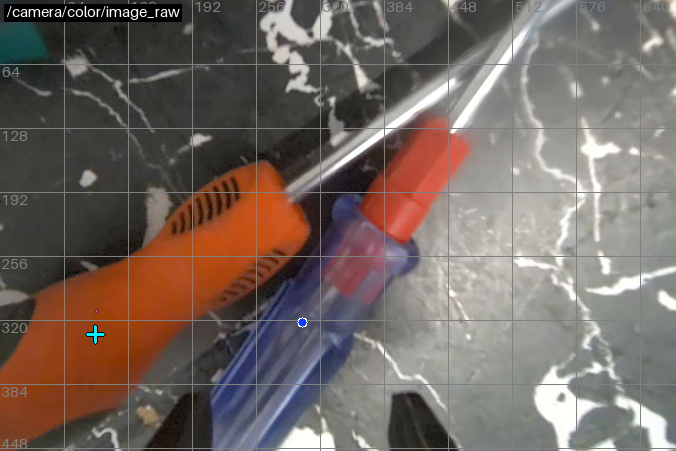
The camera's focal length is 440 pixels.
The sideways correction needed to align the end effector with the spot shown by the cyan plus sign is 1.6 inches left.
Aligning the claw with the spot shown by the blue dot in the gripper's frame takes 0.0 inches left and 0.7 inches up.
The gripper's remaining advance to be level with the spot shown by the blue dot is 0.3 inches.
